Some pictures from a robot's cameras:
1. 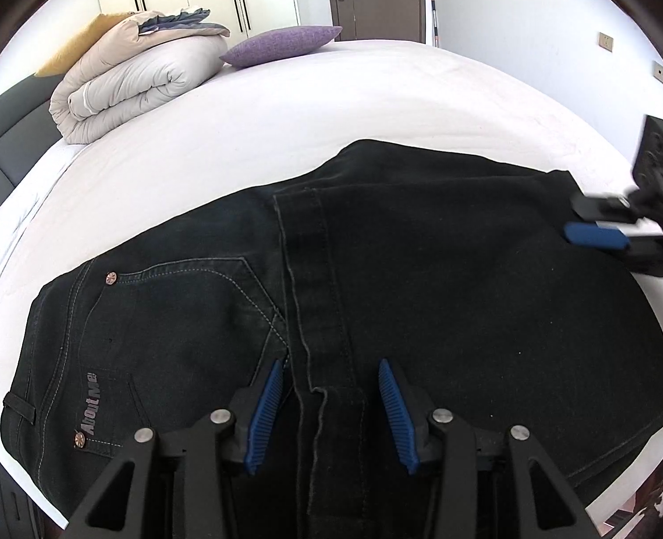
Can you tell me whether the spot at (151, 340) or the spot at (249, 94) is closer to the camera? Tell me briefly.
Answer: Going with the spot at (151, 340).
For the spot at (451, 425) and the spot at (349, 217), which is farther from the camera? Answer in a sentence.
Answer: The farther one is the spot at (349, 217).
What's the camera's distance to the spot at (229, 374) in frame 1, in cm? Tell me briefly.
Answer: Roughly 12.3 cm.
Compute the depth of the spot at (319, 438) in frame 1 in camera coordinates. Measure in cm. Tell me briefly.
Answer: 9.5 cm from the camera.
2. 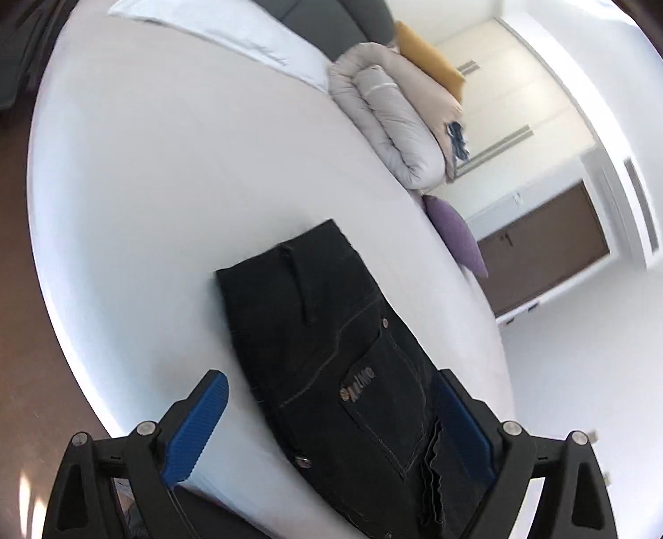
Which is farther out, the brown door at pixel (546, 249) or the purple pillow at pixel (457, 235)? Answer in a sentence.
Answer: The brown door is more distant.
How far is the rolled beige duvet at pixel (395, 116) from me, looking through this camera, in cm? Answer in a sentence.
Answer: It's 92.9 cm away.
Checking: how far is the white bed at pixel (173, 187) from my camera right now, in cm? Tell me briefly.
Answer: About 17.8 cm.
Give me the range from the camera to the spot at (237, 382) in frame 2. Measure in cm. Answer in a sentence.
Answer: That's 14.6 cm.
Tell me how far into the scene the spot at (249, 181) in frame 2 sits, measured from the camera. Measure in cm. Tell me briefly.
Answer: Roughly 25.3 cm from the viewpoint.
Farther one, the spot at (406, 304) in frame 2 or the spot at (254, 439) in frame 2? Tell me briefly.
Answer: The spot at (406, 304) in frame 2, by depth.
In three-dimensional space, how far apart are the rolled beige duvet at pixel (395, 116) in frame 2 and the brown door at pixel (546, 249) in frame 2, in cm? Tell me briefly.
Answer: 274.8 cm or so.
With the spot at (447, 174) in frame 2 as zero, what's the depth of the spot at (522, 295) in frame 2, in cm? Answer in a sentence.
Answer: The gap is 148.3 cm.
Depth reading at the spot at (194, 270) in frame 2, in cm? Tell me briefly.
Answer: Around 16.1 cm.
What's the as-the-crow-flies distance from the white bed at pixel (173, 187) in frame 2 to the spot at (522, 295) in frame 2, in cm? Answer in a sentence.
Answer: I get 362.1 cm.
